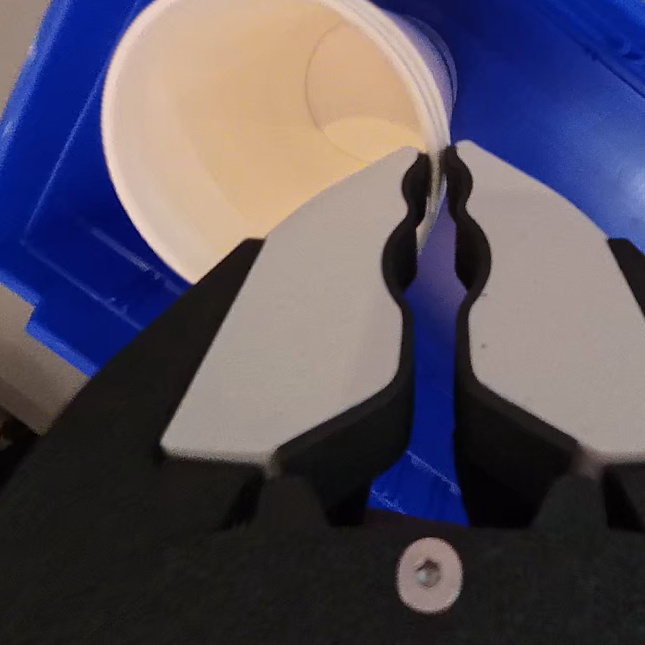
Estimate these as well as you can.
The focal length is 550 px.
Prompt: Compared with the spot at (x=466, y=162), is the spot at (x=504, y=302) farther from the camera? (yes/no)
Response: no

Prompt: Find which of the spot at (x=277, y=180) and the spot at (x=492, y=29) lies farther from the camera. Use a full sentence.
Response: Ranking the spot at (x=277, y=180) and the spot at (x=492, y=29) by depth, the farther comes out as the spot at (x=492, y=29).

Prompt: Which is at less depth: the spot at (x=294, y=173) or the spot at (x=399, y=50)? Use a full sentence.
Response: Looking at the spot at (x=294, y=173) and the spot at (x=399, y=50), what sits nearer the lens is the spot at (x=399, y=50).

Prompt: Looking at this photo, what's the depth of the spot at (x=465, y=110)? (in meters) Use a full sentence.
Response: From where the picture was taken, the spot at (x=465, y=110) is about 0.233 m away.

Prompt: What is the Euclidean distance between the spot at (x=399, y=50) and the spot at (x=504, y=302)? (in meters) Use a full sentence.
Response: The Euclidean distance from the spot at (x=399, y=50) to the spot at (x=504, y=302) measures 0.068 m.

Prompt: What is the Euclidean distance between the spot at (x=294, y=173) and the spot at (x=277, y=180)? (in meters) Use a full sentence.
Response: In the real scene, the spot at (x=294, y=173) and the spot at (x=277, y=180) are separated by 0.006 m, point to point.

